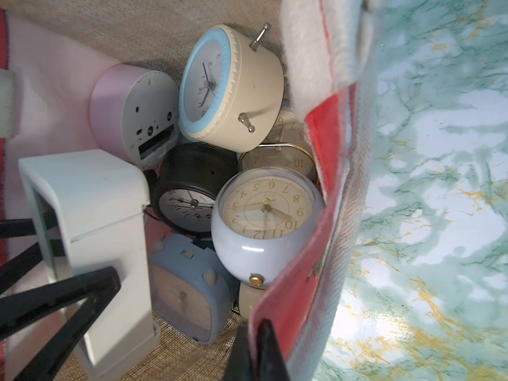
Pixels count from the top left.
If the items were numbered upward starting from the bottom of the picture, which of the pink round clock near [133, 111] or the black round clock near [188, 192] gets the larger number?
The pink round clock.
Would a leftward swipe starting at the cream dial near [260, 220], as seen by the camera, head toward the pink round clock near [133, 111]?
Yes.
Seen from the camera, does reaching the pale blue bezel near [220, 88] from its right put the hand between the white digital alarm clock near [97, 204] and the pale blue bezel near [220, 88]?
No.
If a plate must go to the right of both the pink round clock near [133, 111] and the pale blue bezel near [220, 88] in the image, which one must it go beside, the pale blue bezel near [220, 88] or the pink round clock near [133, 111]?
The pale blue bezel.
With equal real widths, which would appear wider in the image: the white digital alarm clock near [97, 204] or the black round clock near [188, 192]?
The white digital alarm clock.
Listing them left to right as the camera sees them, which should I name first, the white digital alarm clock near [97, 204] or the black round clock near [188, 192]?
The white digital alarm clock.
